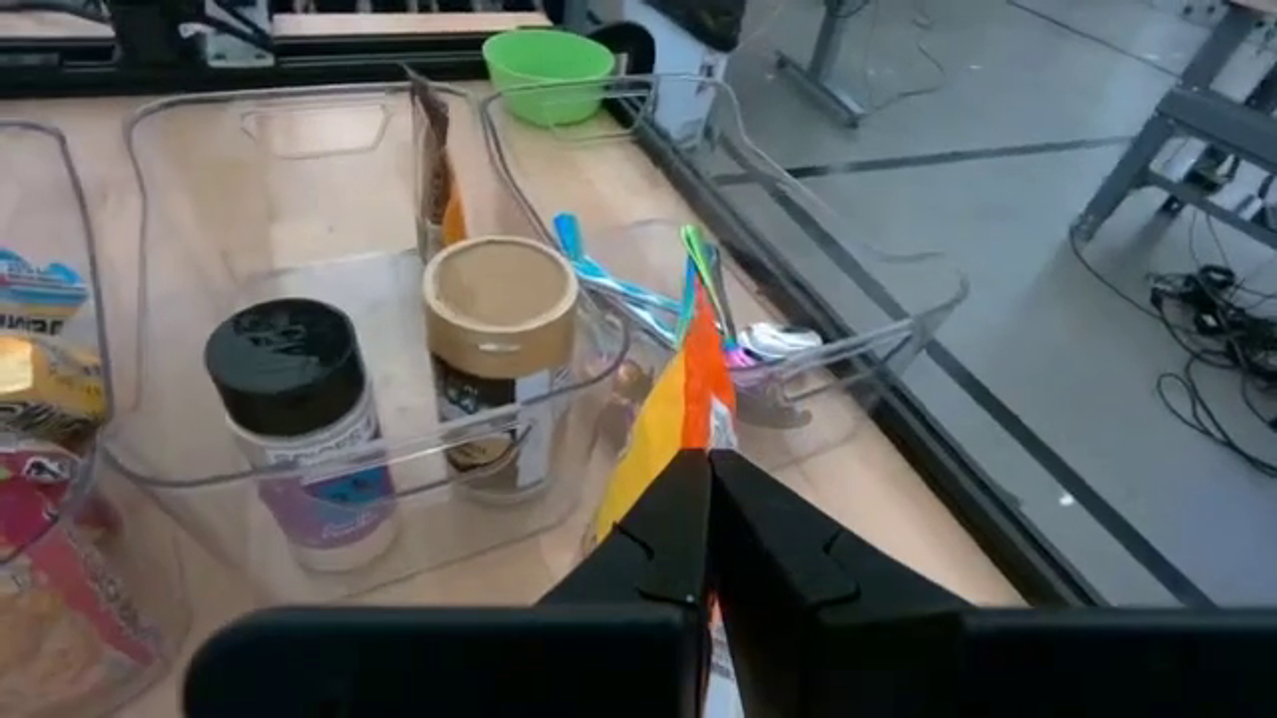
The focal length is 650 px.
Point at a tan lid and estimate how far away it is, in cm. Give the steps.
Pixel: (499, 286)
Edge pixels: (425, 308), (573, 308)
Apparent span = 573 - 425 = 148 px
Physical span ~ 5.2 cm
Distance = focal length * physical span / apparent span = 650 * 5.2 / 148 = 22.8 cm
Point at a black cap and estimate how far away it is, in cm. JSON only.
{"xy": [282, 350], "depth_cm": 20.4}
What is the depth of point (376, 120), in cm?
55.1
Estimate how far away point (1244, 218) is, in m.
2.123
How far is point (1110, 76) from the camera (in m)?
3.746
